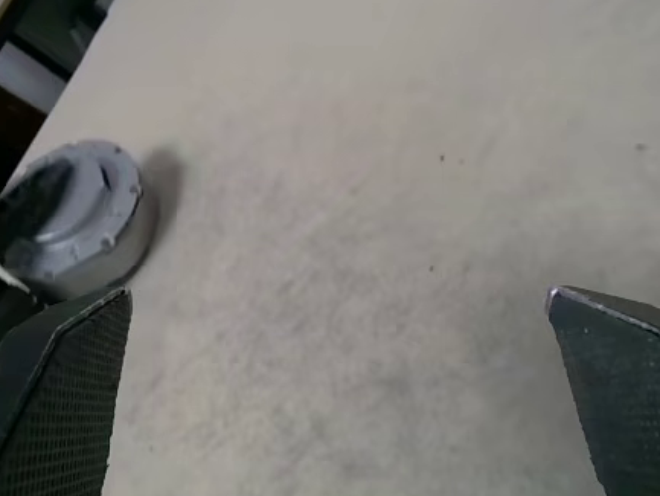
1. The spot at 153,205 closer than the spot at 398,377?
no
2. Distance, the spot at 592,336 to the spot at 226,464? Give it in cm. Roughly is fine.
13 cm
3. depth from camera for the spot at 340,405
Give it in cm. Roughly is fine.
17 cm
